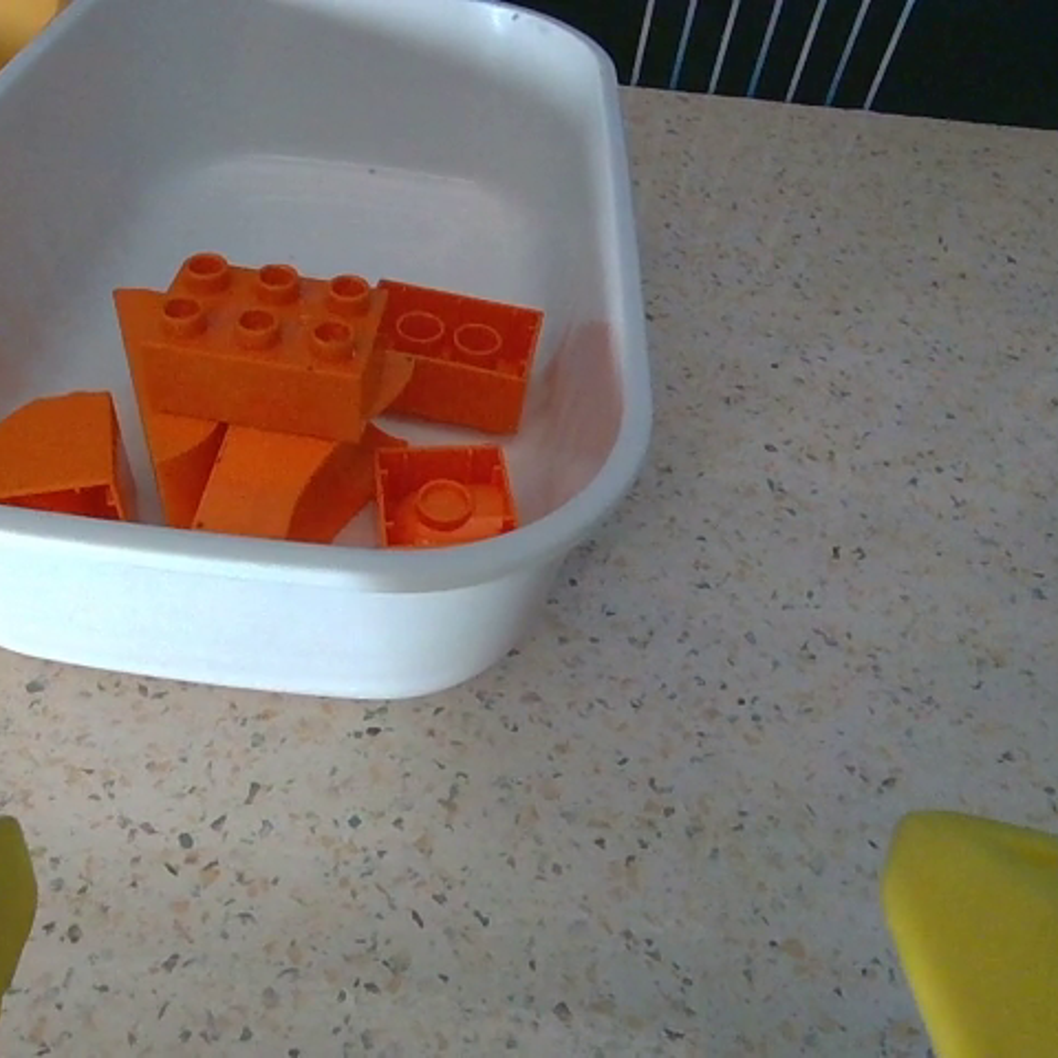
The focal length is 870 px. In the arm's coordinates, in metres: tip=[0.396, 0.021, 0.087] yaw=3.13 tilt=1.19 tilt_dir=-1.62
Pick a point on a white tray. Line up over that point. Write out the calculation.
White tray: pixel (241, 613)
Going straight down, the gripper lands at: (420, 1026)
Offset right in the image ~ -0.034 m
Offset up in the image ~ 0.051 m
Image right, in the arm's axes = (cos(yaw), sin(yaw)) = (cos(3.13), sin(3.13)) = (-1.000, 0.012)
Image up, in the arm's axes = (-sin(yaw), cos(yaw)) = (-0.012, -1.000)
Move = offset right * image right + offset up * image up = -0.034 * (-1.000, 0.012) + 0.051 * (-0.012, -1.000) = (0.033, -0.051) m
New position = tip + move = (0.396, 0.021) + (0.033, -0.051) = (0.429, -0.030) m
Length of the move = sqrt(0.033**2 + (-0.051)**2) = 0.061 m
Already lined up (within 0.02 m)? 0.061 >= 0.02, so no
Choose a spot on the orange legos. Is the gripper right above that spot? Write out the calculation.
Orange legos: pixel (256, 353)
Going straight down, the gripper lands at: (420, 1026)
Offset right in the image ~ -0.039 m
Offset up in the image ~ 0.113 m
Image right, in the arm's axes = (cos(yaw), sin(yaw)) = (cos(3.13), sin(3.13)) = (-1.000, 0.012)
Image up, in the arm's axes = (-sin(yaw), cos(yaw)) = (-0.012, -1.000)
Move = offset right * image right + offset up * image up = -0.039 * (-1.000, 0.012) + 0.113 * (-0.012, -1.000) = (0.038, -0.113) m
New position = tip + move = (0.396, 0.021) + (0.038, -0.113) = (0.434, -0.092) m
Length of the move = sqrt(0.038**2 + (-0.113)**2) = 0.119 m
Lined up (within 0.02 m)? 0.119 >= 0.02, so no
